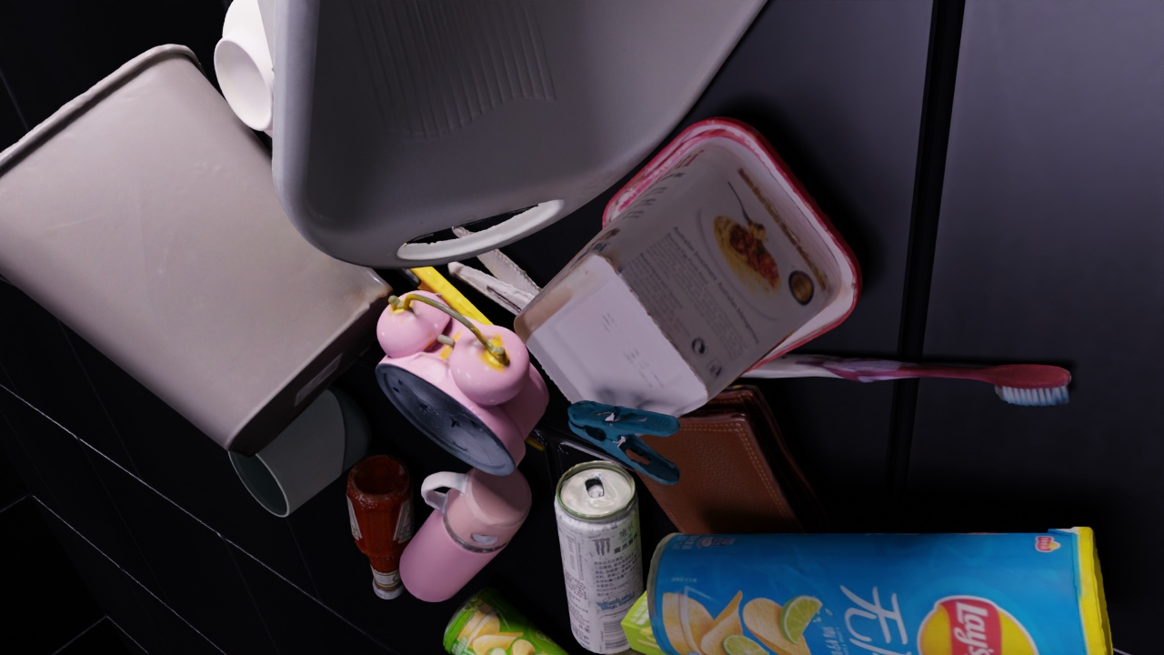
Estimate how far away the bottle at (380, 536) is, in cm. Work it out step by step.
Edge pixels: (376, 454), (385, 600)
Actual span across the view ≈ 14.5 cm
Apparent span = sqrt((385 - 376)^2 + (600 - 454)^2) = 146 px
Focal length ≈ 830 px
Distance = focal length * actual span / apparent span = 830 * 14.5 / 146 = 82.4 cm
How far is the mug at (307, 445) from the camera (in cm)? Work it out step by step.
Edge pixels: (247, 491), (365, 416)
Actual span across the view ≈ 12.9 cm
Apparent span = sqrt((365 - 247)^2 + (491 - 416)^2) = 140 px
Distance = focal length * actual span / apparent span = 830 * 12.9 / 140 = 76.5 cm
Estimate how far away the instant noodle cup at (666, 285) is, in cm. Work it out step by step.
Edge pixels: (560, 392), (809, 195)
Actual span across the view ≈ 14.7 cm
Apparent span = sqrt((809 - 560)^2 + (392 - 195)^2) = 318 px
Distance = focal length * actual span / apparent span = 830 * 14.7 / 318 = 38.4 cm
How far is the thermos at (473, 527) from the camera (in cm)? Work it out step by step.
Edge pixels: (444, 471), (444, 601)
Actual span across the view ≈ 11.0 cm
Apparent span = 601 - 471 = 130 px
Distance = focal length * actual span / apparent span = 830 * 11.0 / 130 = 70.2 cm
